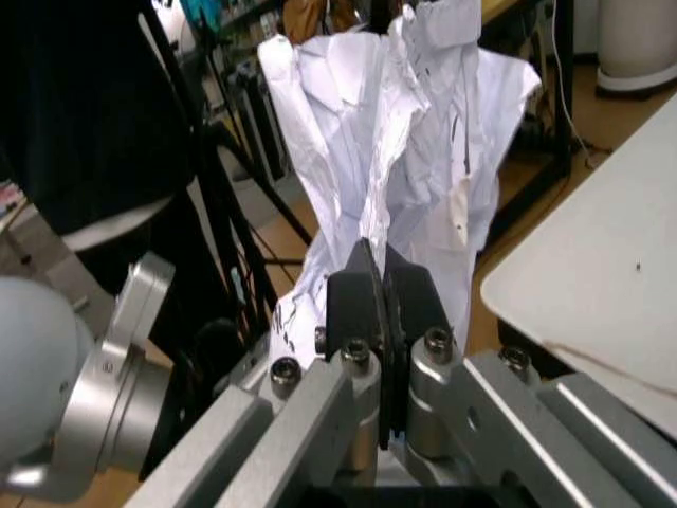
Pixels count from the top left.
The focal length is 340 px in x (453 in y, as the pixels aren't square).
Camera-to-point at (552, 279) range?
I'd estimate 32.0 cm.
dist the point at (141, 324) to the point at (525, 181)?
They're about 194.7 cm apart.
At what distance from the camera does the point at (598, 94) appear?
It's roughly 210.2 cm from the lens.
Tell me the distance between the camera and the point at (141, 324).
Its depth is about 25.3 cm.
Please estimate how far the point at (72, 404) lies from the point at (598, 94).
Straight line: 272.0 cm.
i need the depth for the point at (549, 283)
31.9 cm or so.
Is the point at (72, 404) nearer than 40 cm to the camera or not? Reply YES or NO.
YES
